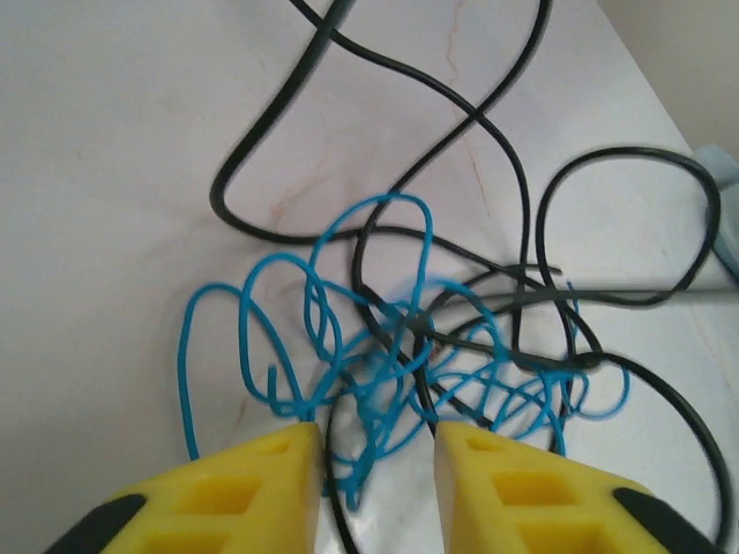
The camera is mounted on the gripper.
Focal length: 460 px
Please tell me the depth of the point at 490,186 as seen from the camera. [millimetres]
Maybe 207 mm.
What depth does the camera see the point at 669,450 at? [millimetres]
About 222 mm from the camera.
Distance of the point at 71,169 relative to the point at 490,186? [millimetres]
Around 161 mm, point to point.
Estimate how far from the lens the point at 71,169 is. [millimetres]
108 mm.
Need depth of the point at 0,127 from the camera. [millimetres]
The camera is 102 mm from the point at 0,127.
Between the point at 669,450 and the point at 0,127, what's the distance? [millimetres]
It's about 287 mm.
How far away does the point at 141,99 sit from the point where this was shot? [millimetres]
Maybe 124 mm.
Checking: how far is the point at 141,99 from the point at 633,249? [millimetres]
269 mm
